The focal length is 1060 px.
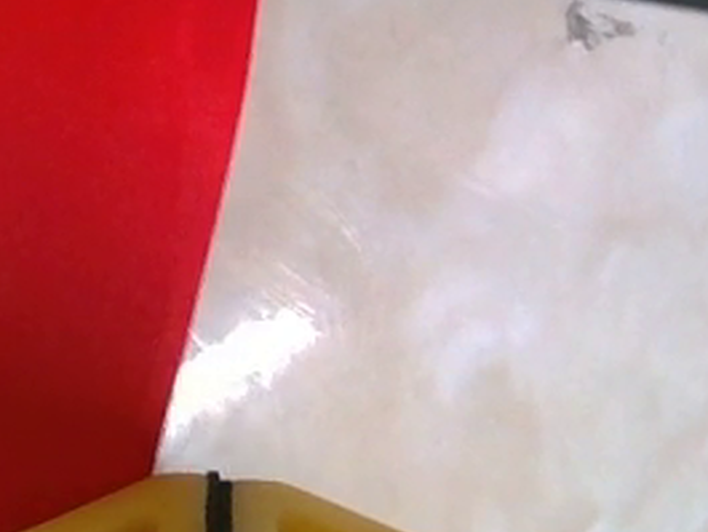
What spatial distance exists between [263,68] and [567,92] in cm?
4.5

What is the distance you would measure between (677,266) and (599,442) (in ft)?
0.086

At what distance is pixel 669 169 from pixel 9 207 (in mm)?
92

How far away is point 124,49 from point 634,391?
0.282ft

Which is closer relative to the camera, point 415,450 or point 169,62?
point 169,62

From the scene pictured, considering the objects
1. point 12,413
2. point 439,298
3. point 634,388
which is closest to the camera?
point 12,413

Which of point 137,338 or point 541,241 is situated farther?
point 541,241

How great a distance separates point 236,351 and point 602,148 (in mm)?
58

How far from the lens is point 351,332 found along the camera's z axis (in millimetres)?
113

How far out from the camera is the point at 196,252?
9.8cm

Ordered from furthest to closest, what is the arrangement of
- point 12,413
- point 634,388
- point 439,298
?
point 634,388 > point 439,298 > point 12,413

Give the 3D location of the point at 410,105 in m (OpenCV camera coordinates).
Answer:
(0.006, -0.017, 0.114)

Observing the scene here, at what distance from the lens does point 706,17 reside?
146 mm

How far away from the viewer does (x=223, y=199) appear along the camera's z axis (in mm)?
100

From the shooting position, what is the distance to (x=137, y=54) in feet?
0.298

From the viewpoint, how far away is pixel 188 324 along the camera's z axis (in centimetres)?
9.8

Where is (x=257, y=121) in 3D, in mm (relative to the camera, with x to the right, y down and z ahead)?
(-9, -14, 102)

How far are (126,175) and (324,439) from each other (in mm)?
37

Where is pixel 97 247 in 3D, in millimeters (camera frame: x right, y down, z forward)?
(-22, -2, 91)

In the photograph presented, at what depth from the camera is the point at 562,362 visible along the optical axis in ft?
0.444

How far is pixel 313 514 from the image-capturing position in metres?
0.085

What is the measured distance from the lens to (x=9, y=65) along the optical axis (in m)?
0.083
